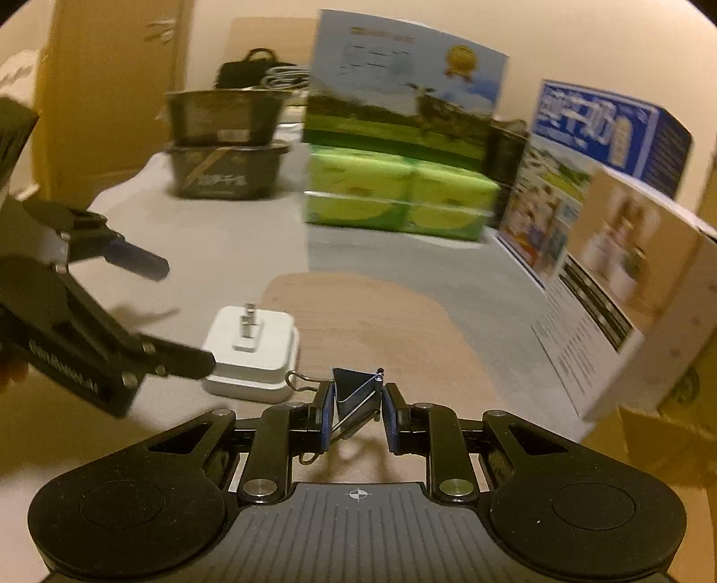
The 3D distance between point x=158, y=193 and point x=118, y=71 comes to 55.3 in.
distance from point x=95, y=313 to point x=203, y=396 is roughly 4.0 in
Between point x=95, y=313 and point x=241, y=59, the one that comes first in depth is point x=95, y=313.
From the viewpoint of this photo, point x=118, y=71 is 39.5 in away.
